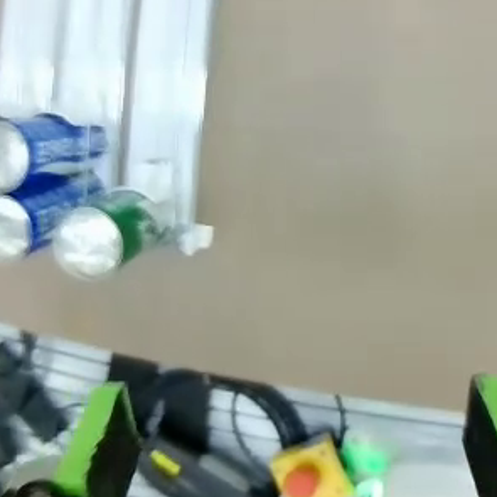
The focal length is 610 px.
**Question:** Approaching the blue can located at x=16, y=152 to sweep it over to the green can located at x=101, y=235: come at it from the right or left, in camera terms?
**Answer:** left

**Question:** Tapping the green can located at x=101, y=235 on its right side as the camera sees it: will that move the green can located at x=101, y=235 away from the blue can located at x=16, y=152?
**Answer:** no

